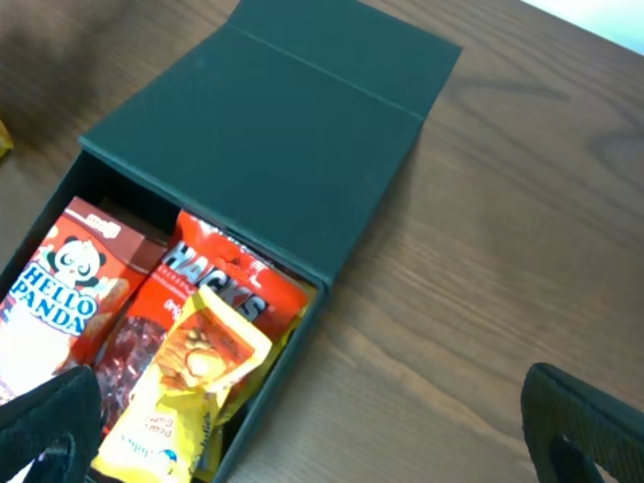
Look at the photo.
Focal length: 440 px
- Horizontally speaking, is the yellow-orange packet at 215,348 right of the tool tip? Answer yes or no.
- No
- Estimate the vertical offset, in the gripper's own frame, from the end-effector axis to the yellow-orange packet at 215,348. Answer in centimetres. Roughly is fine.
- 10 centimetres down
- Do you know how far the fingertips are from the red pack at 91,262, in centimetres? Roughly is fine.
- 24 centimetres
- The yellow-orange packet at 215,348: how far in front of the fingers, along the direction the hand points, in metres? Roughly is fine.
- 0.14 metres
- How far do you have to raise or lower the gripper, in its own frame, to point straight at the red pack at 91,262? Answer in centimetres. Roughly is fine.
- 6 centimetres down
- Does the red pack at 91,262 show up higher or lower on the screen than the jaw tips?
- Higher
